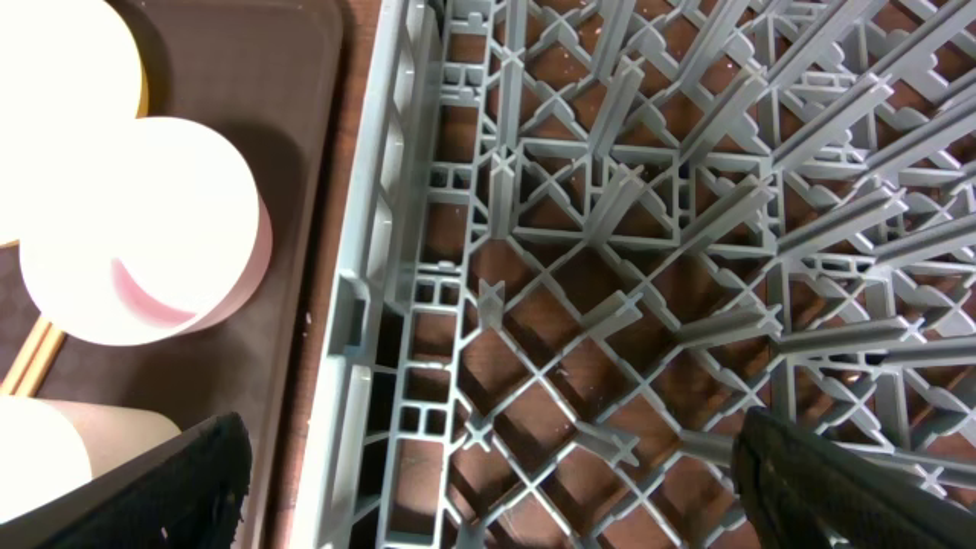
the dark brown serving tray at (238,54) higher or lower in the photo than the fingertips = higher
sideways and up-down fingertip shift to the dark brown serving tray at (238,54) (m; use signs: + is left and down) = (0.162, -0.067)
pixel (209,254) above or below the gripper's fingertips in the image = above
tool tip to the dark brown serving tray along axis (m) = 0.279
